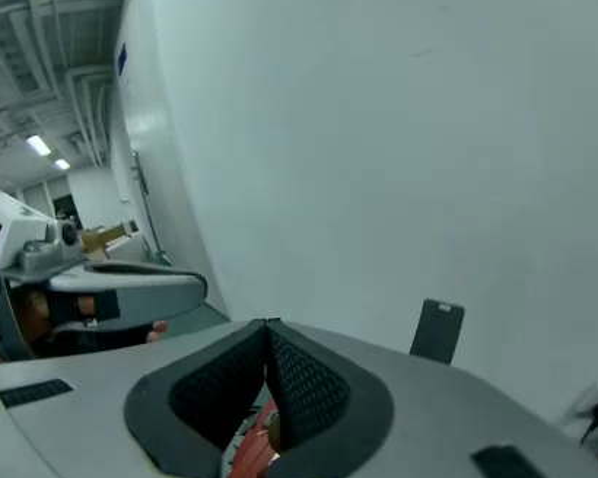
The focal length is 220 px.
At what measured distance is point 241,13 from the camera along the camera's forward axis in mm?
317

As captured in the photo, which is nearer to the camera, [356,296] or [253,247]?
[356,296]

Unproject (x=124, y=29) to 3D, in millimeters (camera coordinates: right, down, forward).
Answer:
(-1081, -1302, 742)

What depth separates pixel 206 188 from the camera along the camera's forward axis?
0.71 meters

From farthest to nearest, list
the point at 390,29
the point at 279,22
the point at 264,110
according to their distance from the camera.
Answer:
the point at 264,110 > the point at 279,22 > the point at 390,29

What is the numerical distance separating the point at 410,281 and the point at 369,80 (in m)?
0.32

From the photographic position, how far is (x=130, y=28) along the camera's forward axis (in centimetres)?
68.3

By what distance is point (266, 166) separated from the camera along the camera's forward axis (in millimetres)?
473

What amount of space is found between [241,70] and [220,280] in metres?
0.83

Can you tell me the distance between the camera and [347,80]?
0.28 m

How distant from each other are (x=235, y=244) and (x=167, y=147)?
587 mm

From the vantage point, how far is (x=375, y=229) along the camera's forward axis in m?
0.37

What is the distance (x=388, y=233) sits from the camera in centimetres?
35.5

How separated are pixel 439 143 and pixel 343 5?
250 mm

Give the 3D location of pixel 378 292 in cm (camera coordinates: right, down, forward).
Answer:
(15.1, 10.3, 41.7)

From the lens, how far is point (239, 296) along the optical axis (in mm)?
875

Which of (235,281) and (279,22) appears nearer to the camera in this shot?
(279,22)

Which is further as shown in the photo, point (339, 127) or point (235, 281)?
point (235, 281)

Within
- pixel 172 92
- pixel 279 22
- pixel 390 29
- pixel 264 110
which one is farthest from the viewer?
pixel 172 92

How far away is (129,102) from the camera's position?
1.04 metres

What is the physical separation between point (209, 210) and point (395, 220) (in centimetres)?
64.3

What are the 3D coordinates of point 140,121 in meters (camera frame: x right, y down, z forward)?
(-0.935, -0.680, 0.985)

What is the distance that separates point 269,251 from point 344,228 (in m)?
0.26
